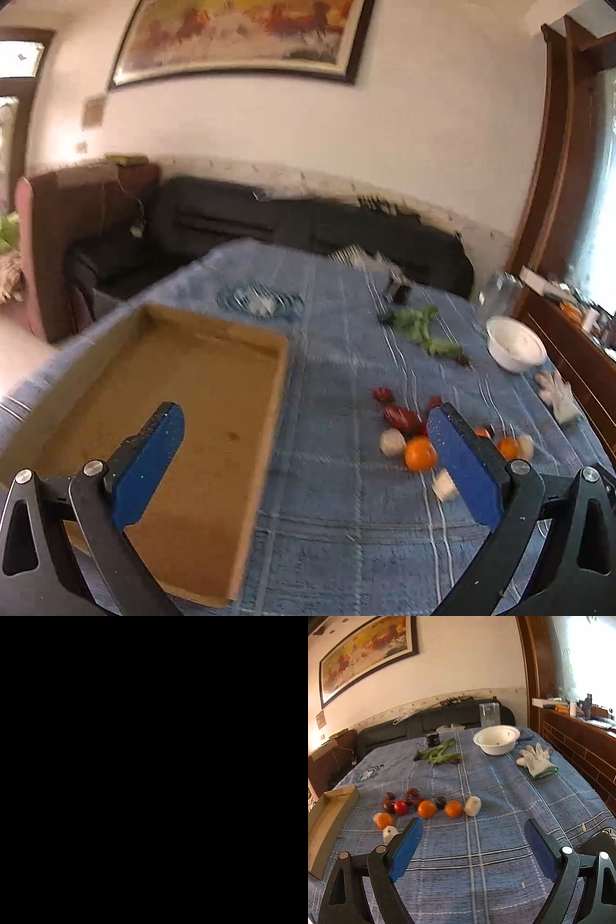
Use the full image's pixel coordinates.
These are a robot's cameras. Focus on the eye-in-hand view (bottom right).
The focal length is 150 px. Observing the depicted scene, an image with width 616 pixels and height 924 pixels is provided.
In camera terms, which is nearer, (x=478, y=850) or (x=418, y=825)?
(x=418, y=825)

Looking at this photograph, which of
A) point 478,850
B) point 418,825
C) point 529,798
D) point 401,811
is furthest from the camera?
point 401,811

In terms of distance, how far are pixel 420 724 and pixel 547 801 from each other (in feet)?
4.515

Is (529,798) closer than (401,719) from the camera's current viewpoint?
Yes

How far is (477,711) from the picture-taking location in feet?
4.383

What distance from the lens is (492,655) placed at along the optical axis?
1.205 metres

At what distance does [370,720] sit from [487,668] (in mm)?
1569

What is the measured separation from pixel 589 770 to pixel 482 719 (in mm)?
525

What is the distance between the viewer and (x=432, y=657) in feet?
4.069

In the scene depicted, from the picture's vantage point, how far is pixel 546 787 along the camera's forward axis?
0.907 ft

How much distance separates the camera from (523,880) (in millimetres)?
130

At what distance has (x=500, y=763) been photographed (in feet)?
1.282

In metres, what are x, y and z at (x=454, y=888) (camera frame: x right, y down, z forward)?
(-0.013, 0.148, 0.139)

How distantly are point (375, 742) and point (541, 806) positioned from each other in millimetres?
1734

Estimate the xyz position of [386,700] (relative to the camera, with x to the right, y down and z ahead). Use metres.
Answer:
(-0.934, -0.859, 1.474)

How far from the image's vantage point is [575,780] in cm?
26.4

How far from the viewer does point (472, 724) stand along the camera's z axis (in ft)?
4.490
